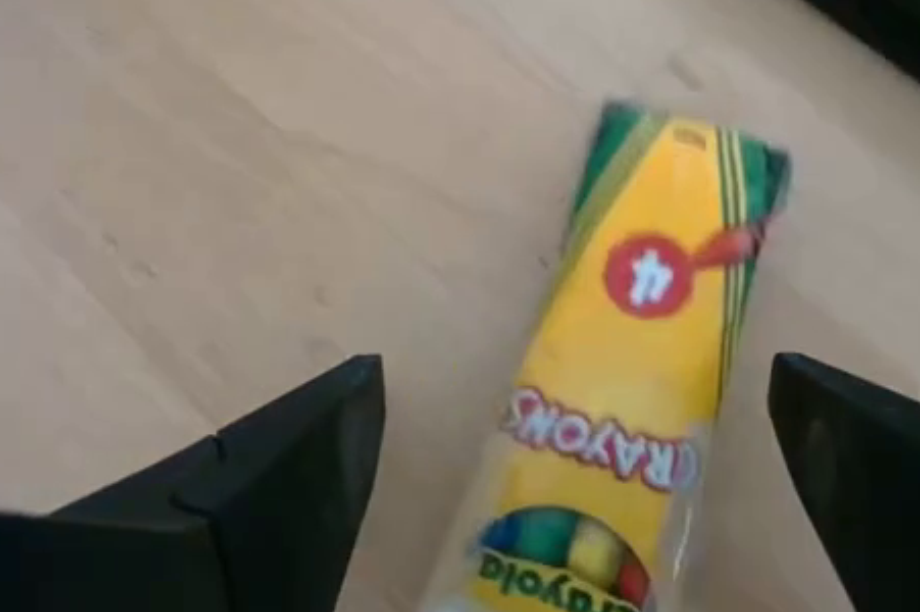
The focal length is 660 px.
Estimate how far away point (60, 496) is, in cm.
10.9
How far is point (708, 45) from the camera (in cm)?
14.9
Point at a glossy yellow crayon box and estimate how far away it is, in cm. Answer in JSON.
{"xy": [561, 555], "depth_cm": 9.2}
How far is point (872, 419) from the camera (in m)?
0.081
